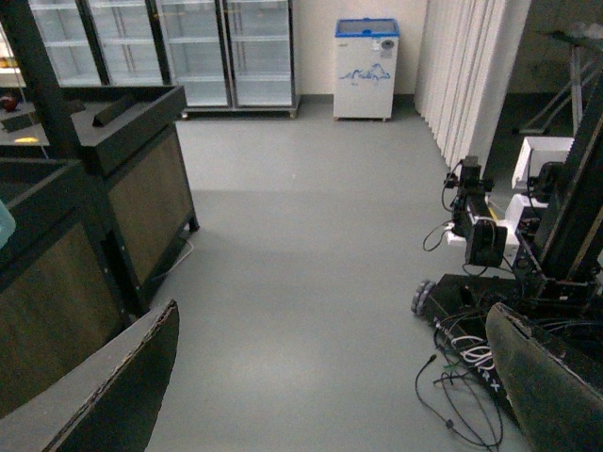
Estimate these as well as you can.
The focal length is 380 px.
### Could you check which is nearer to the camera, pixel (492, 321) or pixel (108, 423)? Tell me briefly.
Closer: pixel (108, 423)

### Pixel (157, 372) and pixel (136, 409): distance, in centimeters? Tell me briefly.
Somewhere around 0.9 centimeters.

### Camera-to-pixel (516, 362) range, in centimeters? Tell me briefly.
8.8 centimeters or so.

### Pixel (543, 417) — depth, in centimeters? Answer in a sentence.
I'd estimate 8.1 centimeters.

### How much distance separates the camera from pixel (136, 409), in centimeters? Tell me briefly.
Estimated at 7.9 centimeters.

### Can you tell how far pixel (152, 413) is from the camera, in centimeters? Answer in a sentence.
The depth is 8.6 centimeters.

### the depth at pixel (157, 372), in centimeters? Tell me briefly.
Close to 8.7 centimeters.

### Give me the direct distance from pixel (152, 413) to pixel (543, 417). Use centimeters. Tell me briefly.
roughly 8.7 centimeters

